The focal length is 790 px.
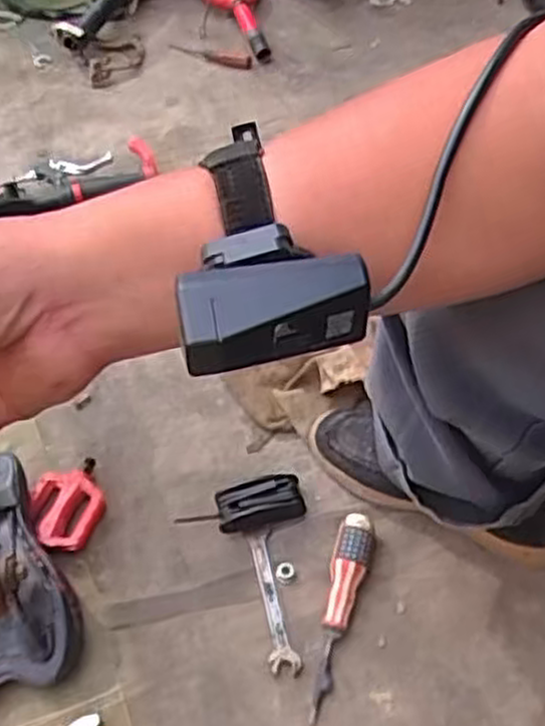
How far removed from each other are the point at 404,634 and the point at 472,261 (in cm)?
49.9

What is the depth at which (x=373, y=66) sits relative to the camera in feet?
4.01

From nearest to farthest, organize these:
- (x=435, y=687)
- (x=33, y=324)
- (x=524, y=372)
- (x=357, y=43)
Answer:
(x=33, y=324), (x=524, y=372), (x=435, y=687), (x=357, y=43)

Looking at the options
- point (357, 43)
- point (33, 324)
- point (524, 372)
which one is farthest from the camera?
point (357, 43)

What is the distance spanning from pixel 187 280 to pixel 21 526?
0.57m

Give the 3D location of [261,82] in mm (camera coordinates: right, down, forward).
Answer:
(-16, -428, 1209)

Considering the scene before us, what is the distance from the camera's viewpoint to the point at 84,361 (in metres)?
0.32

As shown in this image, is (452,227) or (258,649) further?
(258,649)

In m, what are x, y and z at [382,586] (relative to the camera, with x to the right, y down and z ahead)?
(0.104, 0.209, 0.740)

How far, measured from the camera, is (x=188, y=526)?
31.12 inches

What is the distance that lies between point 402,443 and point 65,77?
92.9 cm

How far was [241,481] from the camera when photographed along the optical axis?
0.80 metres

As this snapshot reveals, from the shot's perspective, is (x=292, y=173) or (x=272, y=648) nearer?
(x=292, y=173)

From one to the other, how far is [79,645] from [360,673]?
0.847ft

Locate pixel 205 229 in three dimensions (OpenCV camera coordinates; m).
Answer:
(-0.026, -0.051, 0.305)

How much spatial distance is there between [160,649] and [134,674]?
3.0cm

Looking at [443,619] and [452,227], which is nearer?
[452,227]

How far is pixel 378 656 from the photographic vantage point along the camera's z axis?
71.3 centimetres

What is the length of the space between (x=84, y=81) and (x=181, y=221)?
40.85 inches

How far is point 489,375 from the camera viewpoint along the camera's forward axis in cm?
40.9

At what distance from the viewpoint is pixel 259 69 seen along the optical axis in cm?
122.5

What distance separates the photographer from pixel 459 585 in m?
0.75

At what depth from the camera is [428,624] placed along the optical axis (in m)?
0.73
